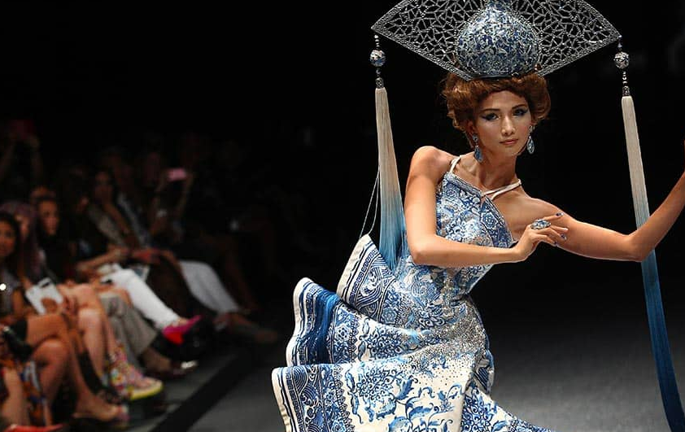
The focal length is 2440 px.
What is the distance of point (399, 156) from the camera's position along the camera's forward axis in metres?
7.07

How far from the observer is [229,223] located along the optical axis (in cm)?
1456

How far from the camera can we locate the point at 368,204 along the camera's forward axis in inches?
277

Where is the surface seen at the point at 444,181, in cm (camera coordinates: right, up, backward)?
(27, 9, -656)

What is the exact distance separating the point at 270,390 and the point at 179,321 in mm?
774

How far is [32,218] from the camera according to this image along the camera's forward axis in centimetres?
995

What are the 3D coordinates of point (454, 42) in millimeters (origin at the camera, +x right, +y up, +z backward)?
(296, 459, -6474)

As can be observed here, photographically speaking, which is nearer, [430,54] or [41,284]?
[430,54]

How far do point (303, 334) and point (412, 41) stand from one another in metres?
0.84

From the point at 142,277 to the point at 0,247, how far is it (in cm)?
246

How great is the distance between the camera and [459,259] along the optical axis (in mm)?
6140

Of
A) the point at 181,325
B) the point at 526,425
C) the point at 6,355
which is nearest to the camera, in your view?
the point at 526,425

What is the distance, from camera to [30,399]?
29.5ft

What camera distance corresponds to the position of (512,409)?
33.0 feet

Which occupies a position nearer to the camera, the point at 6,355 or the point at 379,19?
the point at 379,19

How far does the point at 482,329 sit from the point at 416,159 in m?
0.50

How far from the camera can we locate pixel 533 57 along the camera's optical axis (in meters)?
6.34

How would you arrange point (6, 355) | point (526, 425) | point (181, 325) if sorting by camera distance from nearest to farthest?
point (526, 425) → point (6, 355) → point (181, 325)

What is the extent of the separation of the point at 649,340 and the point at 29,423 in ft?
13.8

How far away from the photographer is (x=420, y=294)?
21.1 ft

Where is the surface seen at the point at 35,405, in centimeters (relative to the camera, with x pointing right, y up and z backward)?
(-113, -70, -900)

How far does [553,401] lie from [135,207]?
3.16m

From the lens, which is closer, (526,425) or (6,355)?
(526,425)
